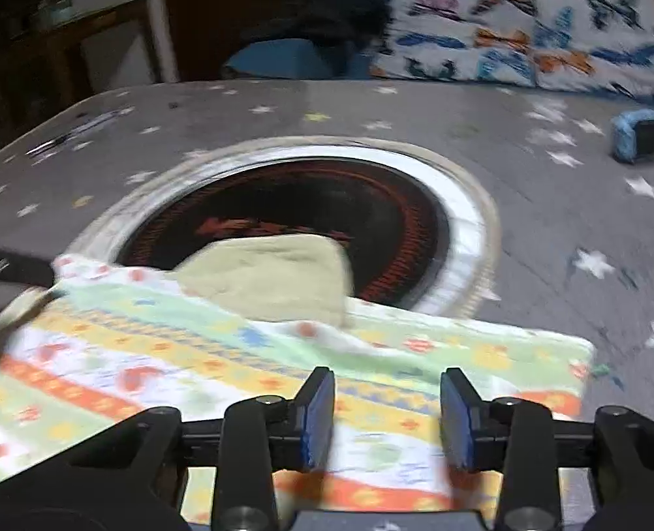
Input: I want to know how far point (x=494, y=160) is from the camera.
Output: about 36.3cm
Input: What's the spatial distance between point (x=494, y=160) and point (x=369, y=210)?
Output: about 11.7cm
Input: I want to know how far point (x=369, y=210) is from the camera.
Output: about 33.1cm
Input: From the camera's viewpoint, is point (x=258, y=259) closer in than point (x=333, y=98)?
Output: yes
Input: How far does the camera sit from point (x=551, y=65)?
Output: about 147.6cm
Input: how far point (x=522, y=141) from point (x=542, y=216)
Output: about 12.6cm
